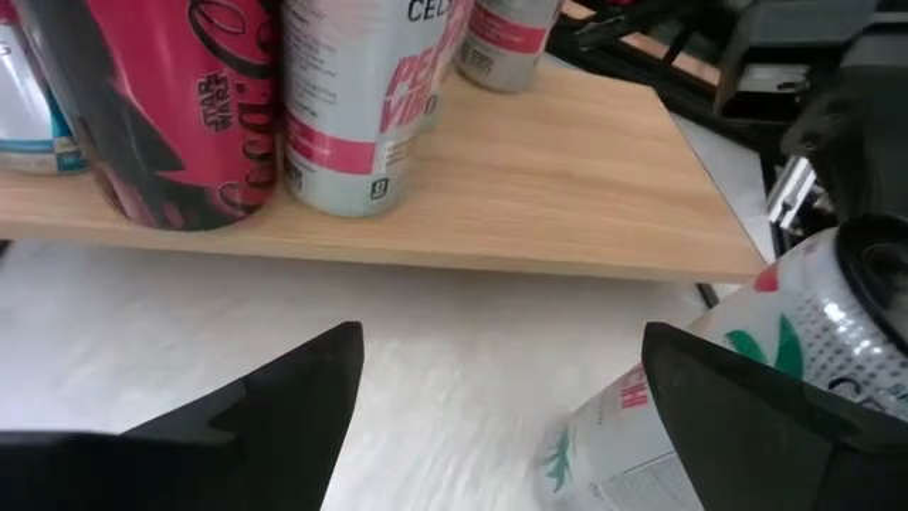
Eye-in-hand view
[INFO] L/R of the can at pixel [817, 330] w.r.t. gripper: right
